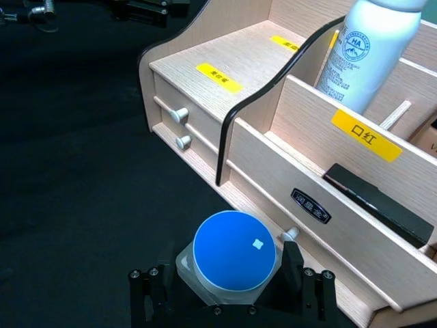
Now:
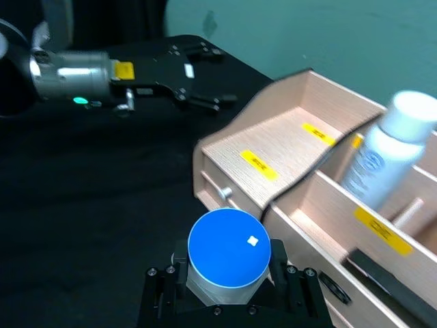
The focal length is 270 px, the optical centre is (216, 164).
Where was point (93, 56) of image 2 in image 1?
out of view
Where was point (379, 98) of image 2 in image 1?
hidden
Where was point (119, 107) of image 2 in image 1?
[33, 11]
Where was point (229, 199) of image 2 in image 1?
[186, 123]
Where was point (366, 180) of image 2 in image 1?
[347, 75]
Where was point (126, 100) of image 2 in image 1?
[44, 2]
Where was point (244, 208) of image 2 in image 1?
[204, 132]
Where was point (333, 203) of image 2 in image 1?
[308, 113]
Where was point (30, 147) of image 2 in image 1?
out of view
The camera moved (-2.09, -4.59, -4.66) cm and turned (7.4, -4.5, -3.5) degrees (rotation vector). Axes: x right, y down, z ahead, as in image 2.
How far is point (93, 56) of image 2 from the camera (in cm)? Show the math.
Same point in image 1: out of view, so can't triangulate
Estimated depth: about 30.0 cm
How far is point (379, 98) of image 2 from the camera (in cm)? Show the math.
Same point in image 1: hidden, so can't triangulate
Estimated depth: about 45.2 cm
